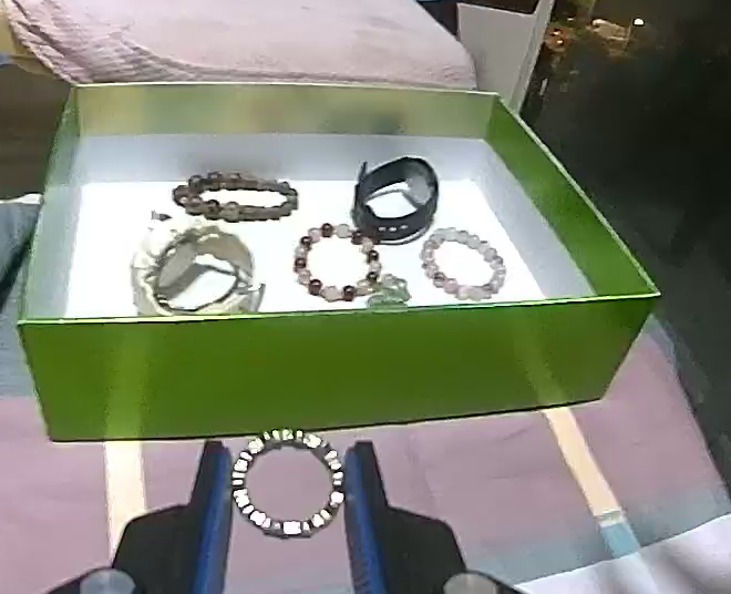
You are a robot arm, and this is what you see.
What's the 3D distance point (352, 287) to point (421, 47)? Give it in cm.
about 22 cm
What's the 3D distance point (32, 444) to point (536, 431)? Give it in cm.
about 23 cm
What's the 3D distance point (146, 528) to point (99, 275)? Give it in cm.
about 28 cm
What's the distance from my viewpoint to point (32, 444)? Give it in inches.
about 10 in
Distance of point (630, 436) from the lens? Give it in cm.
about 33 cm
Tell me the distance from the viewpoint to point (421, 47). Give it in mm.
about 482 mm
